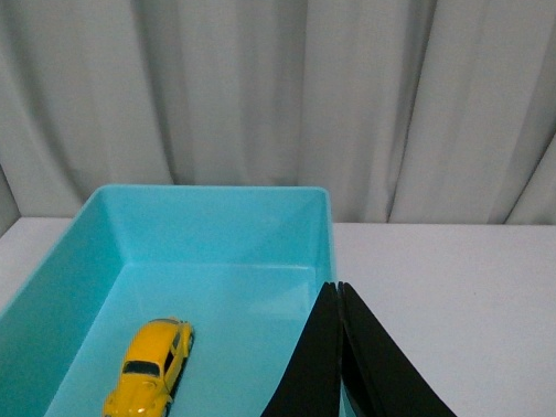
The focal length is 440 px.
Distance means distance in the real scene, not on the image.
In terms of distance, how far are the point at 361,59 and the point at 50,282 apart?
1.160 ft

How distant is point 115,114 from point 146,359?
0.264 meters

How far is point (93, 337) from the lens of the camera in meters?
0.420

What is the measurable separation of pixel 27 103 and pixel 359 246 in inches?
16.02

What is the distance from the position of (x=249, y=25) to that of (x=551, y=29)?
30.0cm

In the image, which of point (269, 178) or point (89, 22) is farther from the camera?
point (269, 178)

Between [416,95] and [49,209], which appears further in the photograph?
[49,209]

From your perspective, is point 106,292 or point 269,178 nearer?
point 106,292

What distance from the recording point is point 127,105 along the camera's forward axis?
0.469 metres

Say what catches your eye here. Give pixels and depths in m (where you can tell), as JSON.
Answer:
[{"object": "yellow beetle toy", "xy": [148, 373], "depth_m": 0.345}, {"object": "turquoise bin", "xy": [211, 199]}]

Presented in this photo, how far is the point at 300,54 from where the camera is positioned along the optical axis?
1.490ft

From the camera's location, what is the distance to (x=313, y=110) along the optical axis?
476 mm

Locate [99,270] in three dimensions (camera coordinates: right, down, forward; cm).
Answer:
(-18.1, 6.3, 45.3)

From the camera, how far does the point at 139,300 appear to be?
1.508 feet

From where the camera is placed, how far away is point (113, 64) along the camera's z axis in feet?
1.444

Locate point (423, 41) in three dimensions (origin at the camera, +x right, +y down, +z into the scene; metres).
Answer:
(0.150, -0.172, 0.443)

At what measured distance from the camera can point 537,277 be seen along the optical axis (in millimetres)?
487

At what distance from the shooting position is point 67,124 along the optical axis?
51.3 cm
